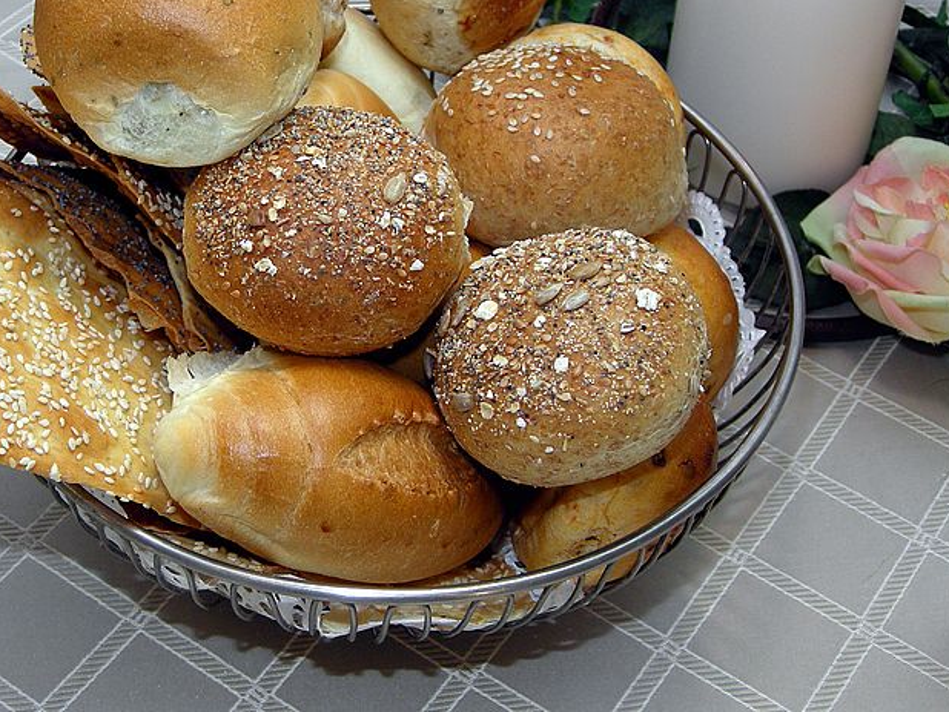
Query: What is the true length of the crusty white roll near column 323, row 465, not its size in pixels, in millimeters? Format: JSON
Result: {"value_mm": 102}
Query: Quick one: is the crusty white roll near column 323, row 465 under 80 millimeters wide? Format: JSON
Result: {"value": true}
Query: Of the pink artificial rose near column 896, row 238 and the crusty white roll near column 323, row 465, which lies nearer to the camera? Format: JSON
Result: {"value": "crusty white roll"}
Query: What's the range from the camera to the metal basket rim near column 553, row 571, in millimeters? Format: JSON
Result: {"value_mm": 648}
